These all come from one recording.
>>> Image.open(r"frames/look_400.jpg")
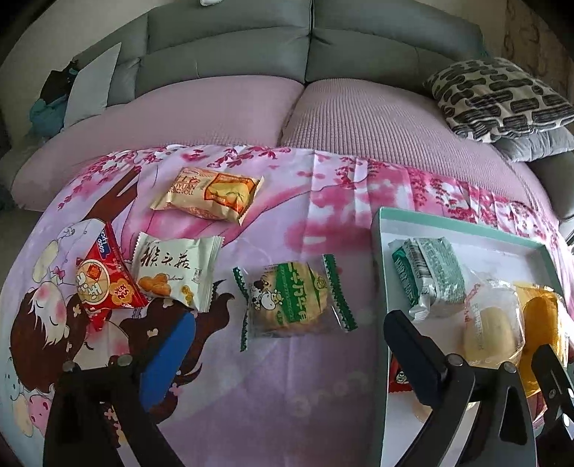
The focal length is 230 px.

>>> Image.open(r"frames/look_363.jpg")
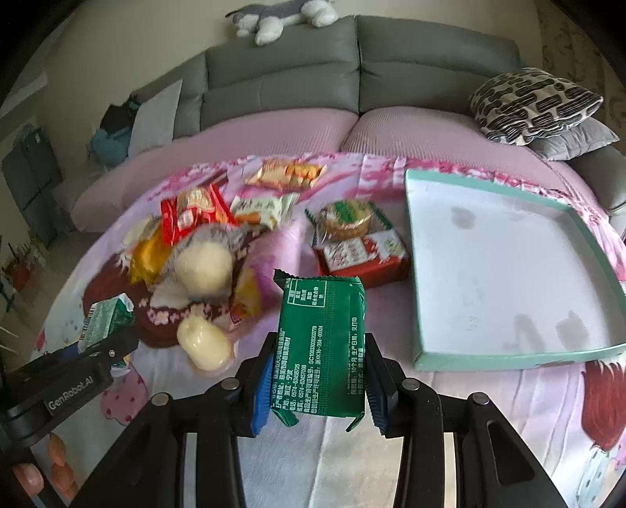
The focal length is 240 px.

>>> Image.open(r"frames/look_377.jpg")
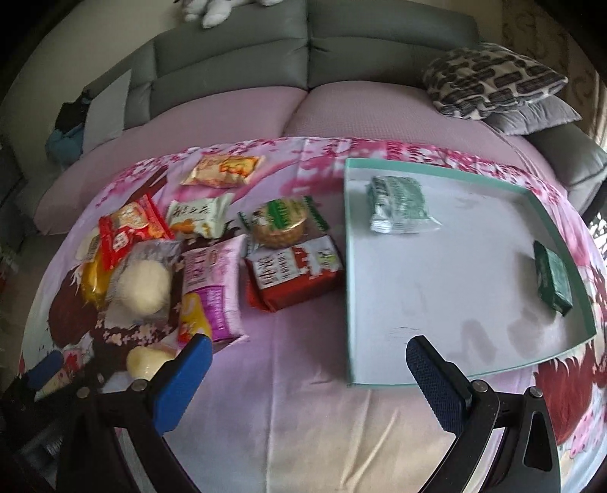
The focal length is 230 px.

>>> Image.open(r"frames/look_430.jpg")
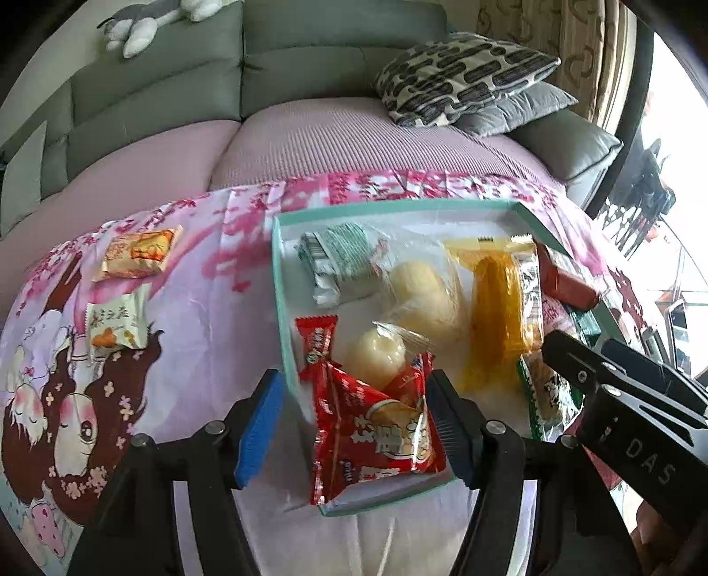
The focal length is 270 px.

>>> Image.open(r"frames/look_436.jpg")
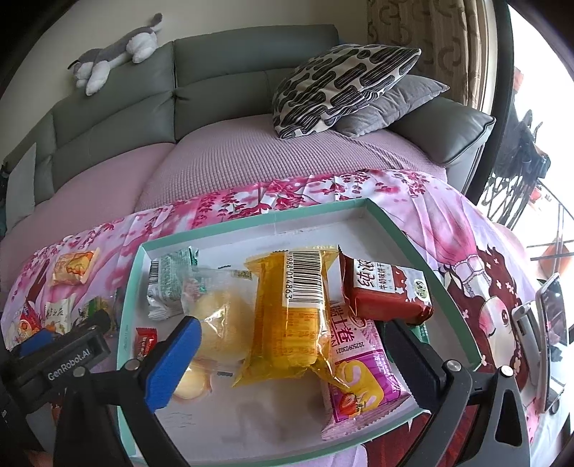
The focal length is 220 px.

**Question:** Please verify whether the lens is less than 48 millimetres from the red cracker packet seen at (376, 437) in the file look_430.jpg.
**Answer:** Nope.

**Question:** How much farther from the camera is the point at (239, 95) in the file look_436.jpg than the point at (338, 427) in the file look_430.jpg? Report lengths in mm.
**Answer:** 577 millimetres.

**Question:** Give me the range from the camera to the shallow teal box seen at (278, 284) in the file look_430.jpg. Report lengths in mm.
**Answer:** 184 millimetres.

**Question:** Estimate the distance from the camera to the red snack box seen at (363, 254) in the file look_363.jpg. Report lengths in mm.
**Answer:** 189 millimetres.

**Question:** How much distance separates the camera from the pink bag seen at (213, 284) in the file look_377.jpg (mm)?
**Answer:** 159 millimetres.

